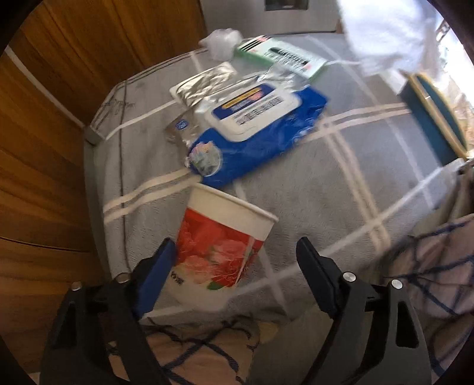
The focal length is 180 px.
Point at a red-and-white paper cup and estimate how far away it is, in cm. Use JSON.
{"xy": [222, 234], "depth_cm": 9.8}
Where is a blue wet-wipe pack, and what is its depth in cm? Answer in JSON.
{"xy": [260, 120], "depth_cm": 15.9}
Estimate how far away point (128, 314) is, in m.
0.048
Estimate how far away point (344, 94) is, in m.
0.196
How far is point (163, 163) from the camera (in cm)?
18.5
